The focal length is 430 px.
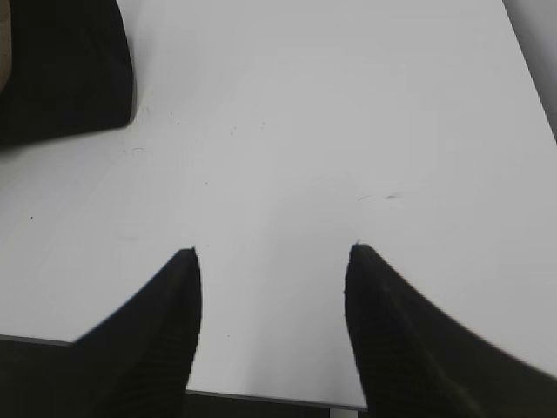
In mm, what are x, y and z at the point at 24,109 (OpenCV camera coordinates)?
(-233, -76, 393)

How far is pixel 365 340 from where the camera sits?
104 mm

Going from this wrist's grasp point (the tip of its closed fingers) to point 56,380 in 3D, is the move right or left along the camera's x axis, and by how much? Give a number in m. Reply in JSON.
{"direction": "left", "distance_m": 0.031}

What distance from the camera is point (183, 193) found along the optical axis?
397mm

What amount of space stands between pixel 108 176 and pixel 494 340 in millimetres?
360

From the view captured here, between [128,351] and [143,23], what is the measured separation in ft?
1.791

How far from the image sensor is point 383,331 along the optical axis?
0.091 metres

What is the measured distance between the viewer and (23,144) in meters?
0.425

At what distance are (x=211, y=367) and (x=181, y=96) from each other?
0.288 m

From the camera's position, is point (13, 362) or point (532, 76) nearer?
point (13, 362)

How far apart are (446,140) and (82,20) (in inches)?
14.24

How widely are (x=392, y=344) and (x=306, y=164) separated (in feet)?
1.125

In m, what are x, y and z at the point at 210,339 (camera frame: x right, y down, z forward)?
(-0.053, 0.110, 0.323)

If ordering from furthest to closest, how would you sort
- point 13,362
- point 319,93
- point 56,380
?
1. point 319,93
2. point 13,362
3. point 56,380

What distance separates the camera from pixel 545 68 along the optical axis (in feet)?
1.770

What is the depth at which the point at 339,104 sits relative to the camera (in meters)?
0.472

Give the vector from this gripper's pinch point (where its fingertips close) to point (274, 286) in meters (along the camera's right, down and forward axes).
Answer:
(-0.004, 0.051, 0.228)

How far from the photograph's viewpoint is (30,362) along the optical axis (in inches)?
12.03

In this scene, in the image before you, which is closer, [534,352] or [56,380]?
[56,380]

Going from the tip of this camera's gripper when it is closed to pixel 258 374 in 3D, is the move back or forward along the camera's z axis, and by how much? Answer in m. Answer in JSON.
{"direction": "forward", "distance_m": 0.190}

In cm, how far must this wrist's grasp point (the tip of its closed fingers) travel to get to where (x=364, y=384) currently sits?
3.4

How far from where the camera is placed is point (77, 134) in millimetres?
434

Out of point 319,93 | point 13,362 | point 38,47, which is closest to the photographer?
point 13,362

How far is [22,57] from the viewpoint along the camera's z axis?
1.194 ft

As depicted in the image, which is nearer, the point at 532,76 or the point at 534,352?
the point at 534,352

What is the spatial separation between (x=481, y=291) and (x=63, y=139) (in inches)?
16.23

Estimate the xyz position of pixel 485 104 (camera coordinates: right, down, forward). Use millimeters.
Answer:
(229, -99, 481)
